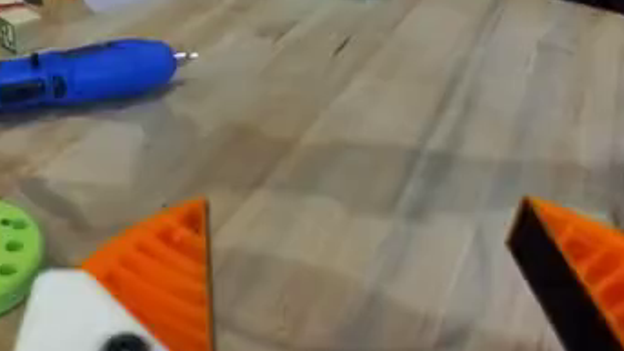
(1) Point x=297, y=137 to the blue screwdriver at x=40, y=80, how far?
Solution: 8.0 in
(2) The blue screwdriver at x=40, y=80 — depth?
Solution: 18.6 in
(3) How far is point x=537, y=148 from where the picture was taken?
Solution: 23.2 in
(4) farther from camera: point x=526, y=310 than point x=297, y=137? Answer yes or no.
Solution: No
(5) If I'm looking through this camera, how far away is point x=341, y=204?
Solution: 18.7 in
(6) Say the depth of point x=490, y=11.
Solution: 33.2 in
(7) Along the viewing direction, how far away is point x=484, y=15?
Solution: 32.7 in
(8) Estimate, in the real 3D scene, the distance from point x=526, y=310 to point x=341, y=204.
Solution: 5.3 in
